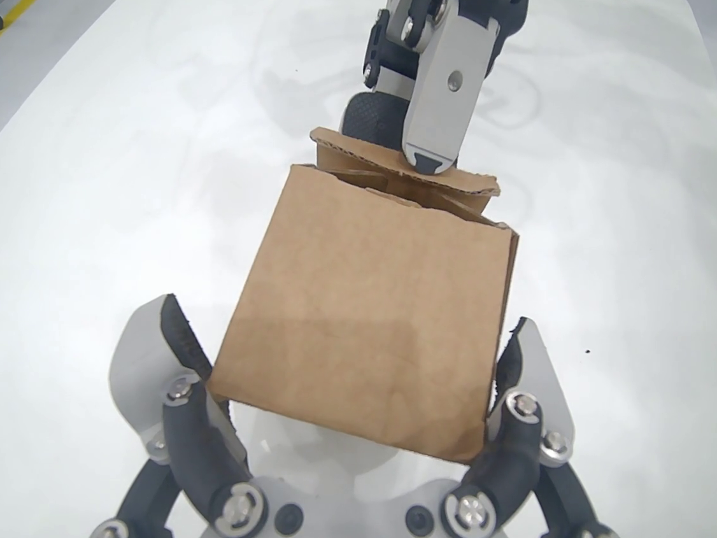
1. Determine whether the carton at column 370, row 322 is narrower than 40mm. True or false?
false
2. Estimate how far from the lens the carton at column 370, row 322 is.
It's 9.0cm away.
